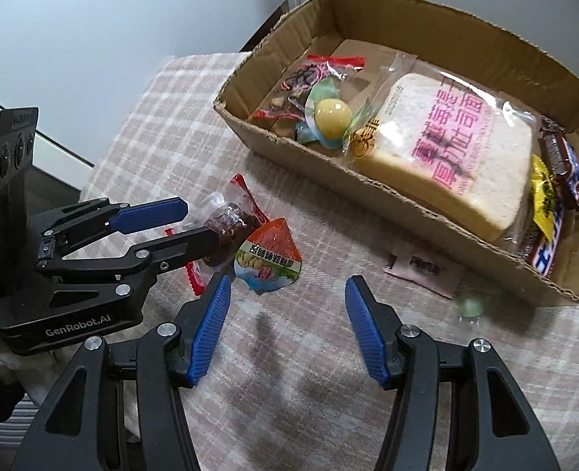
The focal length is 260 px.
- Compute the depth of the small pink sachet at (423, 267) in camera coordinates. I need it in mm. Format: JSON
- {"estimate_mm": 144}
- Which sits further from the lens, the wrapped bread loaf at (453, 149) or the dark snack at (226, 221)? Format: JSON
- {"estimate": "dark snack"}
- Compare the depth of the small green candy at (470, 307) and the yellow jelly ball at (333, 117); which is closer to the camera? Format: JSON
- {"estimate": "small green candy"}
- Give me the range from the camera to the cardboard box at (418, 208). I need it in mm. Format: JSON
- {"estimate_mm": 97}
